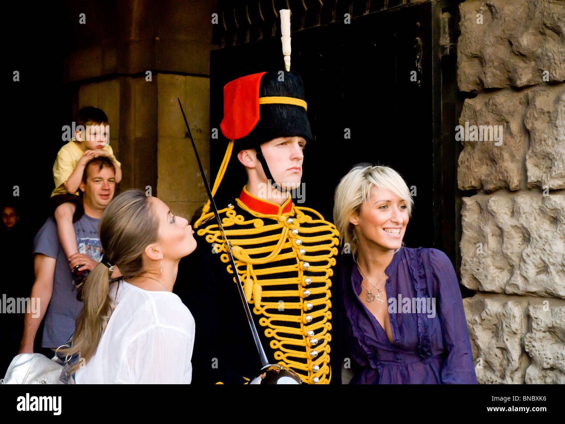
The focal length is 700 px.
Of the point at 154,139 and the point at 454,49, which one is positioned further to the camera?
the point at 154,139

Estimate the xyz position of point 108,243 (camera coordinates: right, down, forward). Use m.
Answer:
(-0.54, 0.10, 2.18)

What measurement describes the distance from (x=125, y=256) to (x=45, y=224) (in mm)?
1542

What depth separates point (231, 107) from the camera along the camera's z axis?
7.97 ft

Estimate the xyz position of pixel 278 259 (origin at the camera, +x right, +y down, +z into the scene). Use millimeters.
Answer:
(-14, 159, 2344)

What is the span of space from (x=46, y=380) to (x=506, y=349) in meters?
1.76

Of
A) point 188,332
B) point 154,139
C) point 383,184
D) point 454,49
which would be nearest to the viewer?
point 188,332

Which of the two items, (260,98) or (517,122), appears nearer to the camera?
(260,98)

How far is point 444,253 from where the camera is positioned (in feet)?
8.53

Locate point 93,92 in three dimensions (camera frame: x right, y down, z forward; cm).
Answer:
(-128, -81, 471)

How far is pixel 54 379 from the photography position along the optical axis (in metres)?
2.12

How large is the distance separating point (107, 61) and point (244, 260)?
2.74 meters

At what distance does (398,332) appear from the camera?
2.51 metres

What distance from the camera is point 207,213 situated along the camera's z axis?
2.46 m

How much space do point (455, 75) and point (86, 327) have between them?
186 cm

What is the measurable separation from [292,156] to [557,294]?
1190 mm

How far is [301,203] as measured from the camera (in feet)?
11.2

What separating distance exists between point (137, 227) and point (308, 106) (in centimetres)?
144

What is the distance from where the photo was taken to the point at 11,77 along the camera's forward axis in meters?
5.34

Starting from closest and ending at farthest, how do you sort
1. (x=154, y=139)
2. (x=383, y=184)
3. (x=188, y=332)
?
(x=188, y=332), (x=383, y=184), (x=154, y=139)

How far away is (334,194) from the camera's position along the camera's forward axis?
3.12m

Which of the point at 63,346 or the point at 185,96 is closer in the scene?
the point at 63,346

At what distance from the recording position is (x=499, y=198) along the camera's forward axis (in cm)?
286
